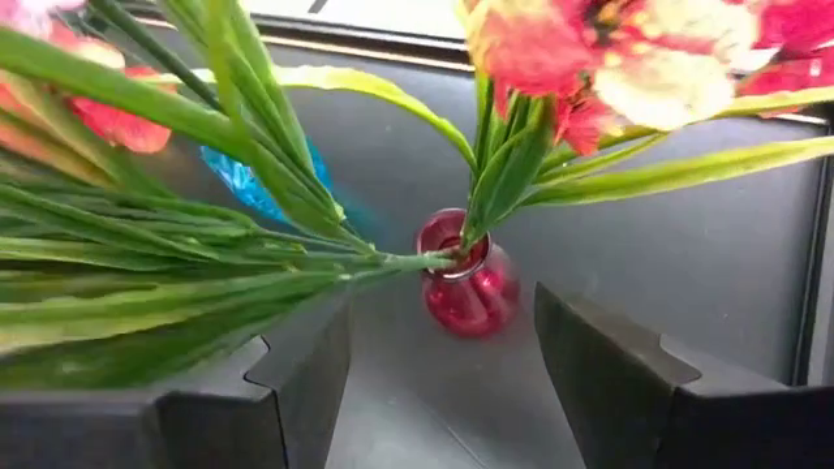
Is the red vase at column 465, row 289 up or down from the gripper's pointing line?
down
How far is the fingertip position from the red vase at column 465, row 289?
153 mm
